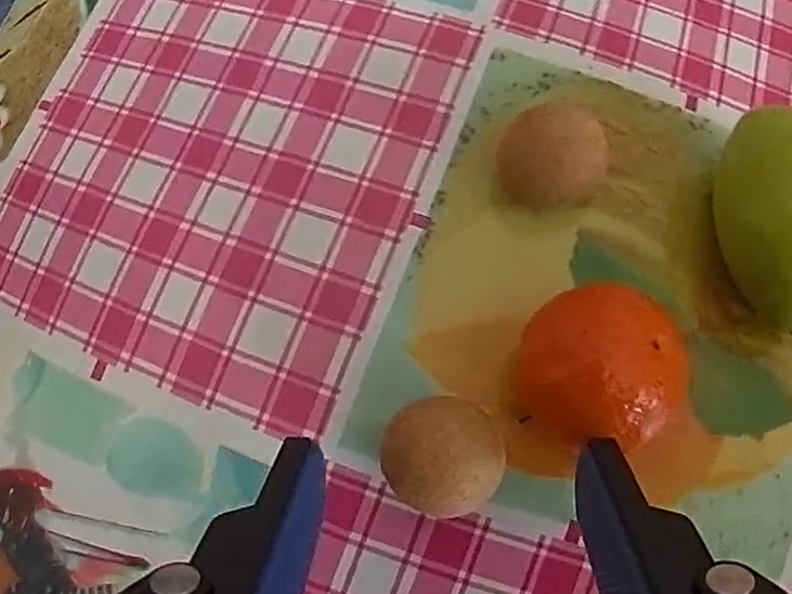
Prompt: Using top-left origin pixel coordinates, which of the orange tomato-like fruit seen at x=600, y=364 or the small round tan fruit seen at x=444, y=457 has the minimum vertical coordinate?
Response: the orange tomato-like fruit

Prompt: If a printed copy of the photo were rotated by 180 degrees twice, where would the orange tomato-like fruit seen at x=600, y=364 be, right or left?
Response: right

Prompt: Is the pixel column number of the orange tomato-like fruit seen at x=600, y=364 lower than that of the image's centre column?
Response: no

